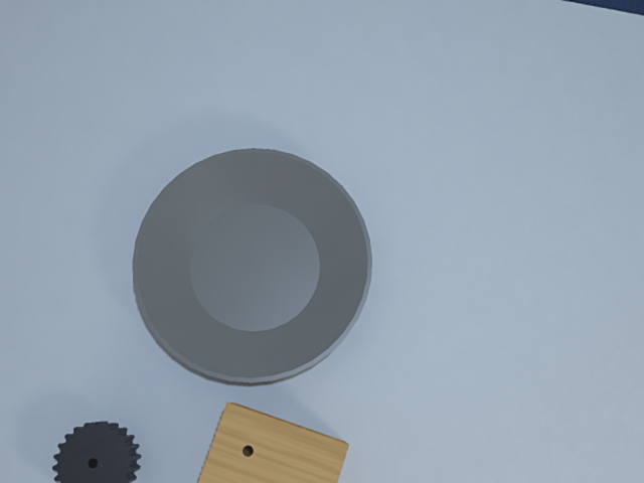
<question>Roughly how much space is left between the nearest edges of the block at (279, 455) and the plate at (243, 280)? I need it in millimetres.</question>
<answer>13</answer>
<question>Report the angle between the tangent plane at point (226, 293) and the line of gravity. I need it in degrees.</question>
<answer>90</answer>
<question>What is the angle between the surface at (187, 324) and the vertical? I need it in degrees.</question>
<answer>58</answer>
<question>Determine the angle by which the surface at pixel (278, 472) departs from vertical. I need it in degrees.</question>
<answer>90</answer>
